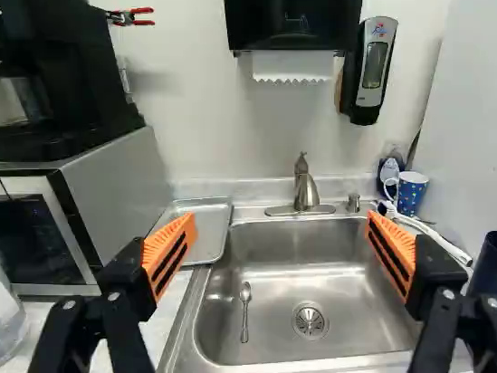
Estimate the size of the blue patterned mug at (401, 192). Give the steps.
Real size ≈ 13.1 cm
Endpoints: (396, 207), (410, 171)
Apparent size = √((410 − 396)² + (207 − 171)²) = 39 px
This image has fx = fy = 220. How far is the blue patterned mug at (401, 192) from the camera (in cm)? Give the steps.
Distance from the camera = focal length × real size ÷ apparent size = 220 × 13.1 ÷ 39 = 73.9 cm
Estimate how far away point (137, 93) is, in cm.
70.2
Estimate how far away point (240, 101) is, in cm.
73.3
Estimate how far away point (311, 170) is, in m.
0.854
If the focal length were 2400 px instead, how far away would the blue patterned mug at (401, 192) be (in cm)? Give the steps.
Distance from the camera = focal length × real size ÷ apparent size = 2400 × 13.1 ÷ 39 = 806.2 cm
